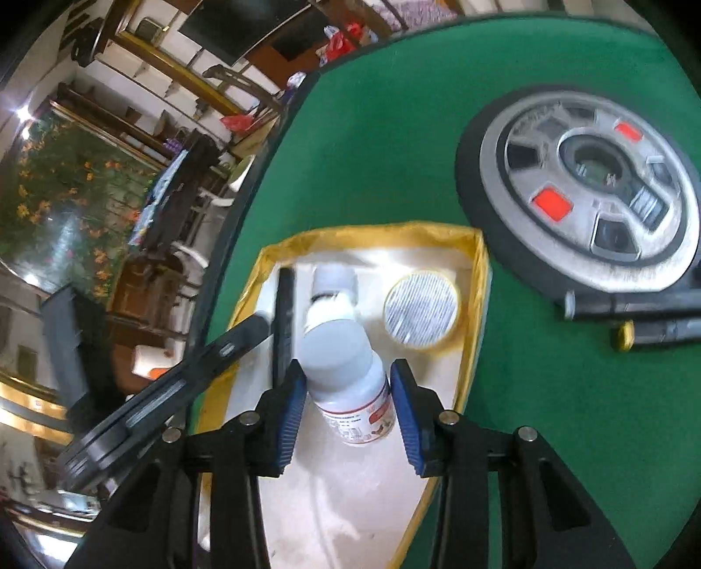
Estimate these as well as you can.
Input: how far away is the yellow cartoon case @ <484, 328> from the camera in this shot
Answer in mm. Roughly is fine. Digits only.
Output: no yellow cartoon case visible
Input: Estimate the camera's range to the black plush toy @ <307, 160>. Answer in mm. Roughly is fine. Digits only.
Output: not in view
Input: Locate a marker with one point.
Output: <282, 324>
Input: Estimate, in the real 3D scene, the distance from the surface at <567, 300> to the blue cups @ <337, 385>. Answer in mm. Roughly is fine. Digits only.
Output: not in the image
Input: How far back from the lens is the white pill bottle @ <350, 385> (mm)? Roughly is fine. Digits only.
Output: 102
